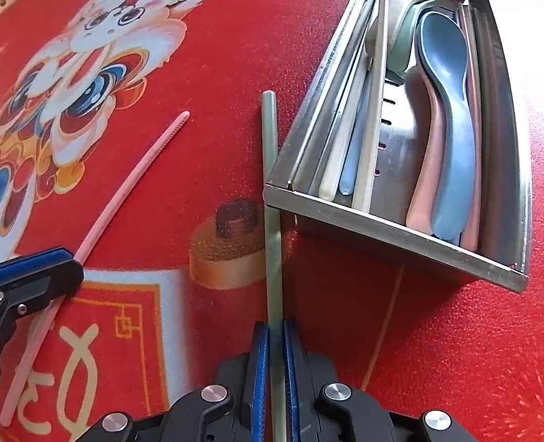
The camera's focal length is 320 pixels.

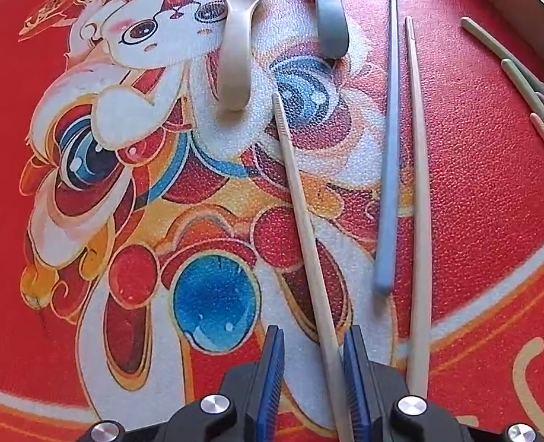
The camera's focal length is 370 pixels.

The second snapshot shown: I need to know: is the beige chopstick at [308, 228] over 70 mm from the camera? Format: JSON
{"result": true}
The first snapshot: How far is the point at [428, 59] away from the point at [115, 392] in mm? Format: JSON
{"result_mm": 235}
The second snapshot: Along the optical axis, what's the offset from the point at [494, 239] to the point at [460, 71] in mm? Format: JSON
{"result_mm": 42}
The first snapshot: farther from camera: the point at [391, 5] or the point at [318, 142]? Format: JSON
{"result": "point at [391, 5]"}
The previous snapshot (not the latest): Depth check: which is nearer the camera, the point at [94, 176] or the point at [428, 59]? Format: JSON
{"result": "point at [428, 59]"}
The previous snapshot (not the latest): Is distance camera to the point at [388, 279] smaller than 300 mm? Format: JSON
{"result": true}
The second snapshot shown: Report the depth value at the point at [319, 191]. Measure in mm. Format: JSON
{"result_mm": 153}
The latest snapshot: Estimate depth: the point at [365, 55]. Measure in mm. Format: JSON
{"result_mm": 187}
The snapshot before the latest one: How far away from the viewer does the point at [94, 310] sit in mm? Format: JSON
{"result_mm": 136}
